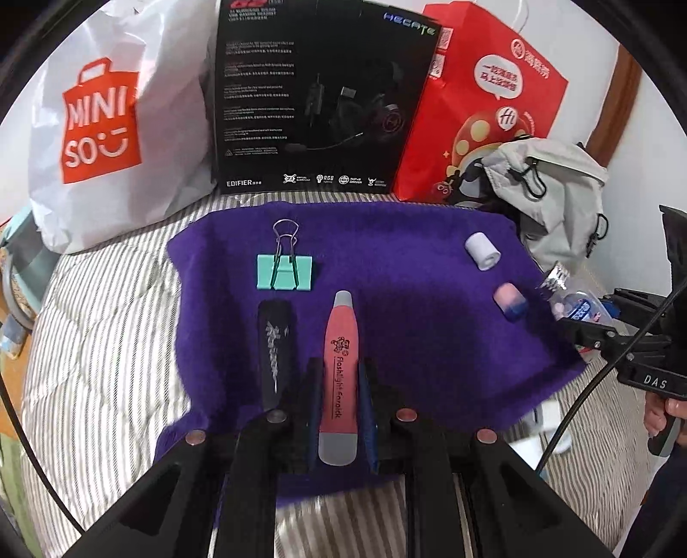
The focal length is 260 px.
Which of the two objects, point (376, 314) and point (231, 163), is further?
point (231, 163)

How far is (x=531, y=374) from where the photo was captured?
0.616ft

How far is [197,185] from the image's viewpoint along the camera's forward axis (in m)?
0.23

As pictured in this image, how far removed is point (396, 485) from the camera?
0.13 meters

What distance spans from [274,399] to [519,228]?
360 mm

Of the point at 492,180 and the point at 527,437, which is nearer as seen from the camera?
the point at 527,437

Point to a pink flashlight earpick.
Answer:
(340, 378)

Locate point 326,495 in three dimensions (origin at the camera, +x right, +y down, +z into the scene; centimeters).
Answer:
(-0.8, 11.6, 12.3)

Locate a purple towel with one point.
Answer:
[408,326]

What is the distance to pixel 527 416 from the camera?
16.9 centimetres

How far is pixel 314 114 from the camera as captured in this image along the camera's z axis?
215mm

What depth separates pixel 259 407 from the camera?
14.2 cm

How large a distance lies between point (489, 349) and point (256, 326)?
19.0 cm

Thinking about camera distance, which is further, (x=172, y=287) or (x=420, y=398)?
(x=172, y=287)

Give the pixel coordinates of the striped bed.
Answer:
(107,344)

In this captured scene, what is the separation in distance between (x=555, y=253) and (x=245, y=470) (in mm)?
391

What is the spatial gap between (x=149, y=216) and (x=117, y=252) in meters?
0.05

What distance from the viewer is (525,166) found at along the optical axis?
0.697ft

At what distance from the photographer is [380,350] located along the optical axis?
183 millimetres

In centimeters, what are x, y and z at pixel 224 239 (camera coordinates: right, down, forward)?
(-9.2, -4.6, 19.3)
